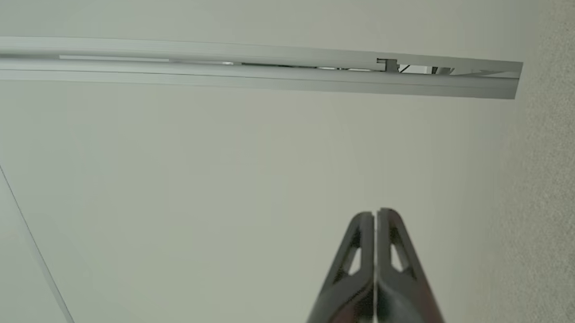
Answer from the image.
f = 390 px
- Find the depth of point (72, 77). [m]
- Close to 0.788 m.
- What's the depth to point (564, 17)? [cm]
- Approximately 25.2 cm.
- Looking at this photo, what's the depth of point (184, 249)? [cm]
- The depth is 91.8 cm.
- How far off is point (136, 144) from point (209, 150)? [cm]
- Estimated: 13.7 cm.
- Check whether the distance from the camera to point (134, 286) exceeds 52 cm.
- Yes.
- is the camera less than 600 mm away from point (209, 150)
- No.
